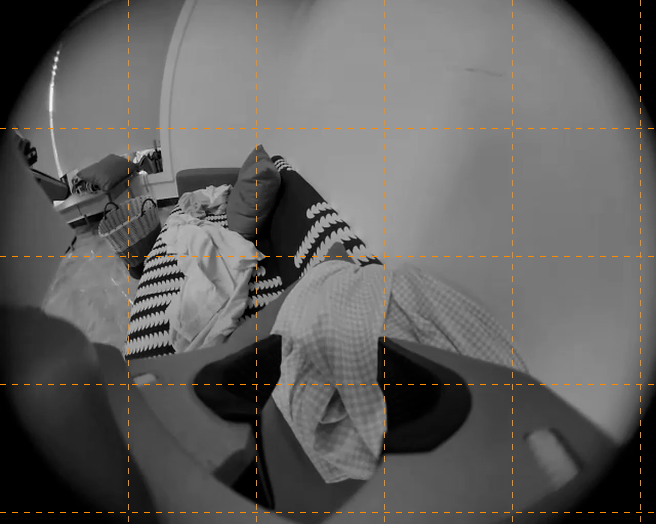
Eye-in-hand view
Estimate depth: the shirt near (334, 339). The depth is 5.0in.
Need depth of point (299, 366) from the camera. The depth is 4.8in.
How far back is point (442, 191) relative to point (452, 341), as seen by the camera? 2.5in behind.
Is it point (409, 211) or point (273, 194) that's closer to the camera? That's point (409, 211).
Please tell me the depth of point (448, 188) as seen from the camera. Close to 6.7in.
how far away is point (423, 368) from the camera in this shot Somewhere near 1.6in.
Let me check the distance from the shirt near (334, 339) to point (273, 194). Looks like 23.1in.
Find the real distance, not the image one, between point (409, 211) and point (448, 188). About 2.8in.
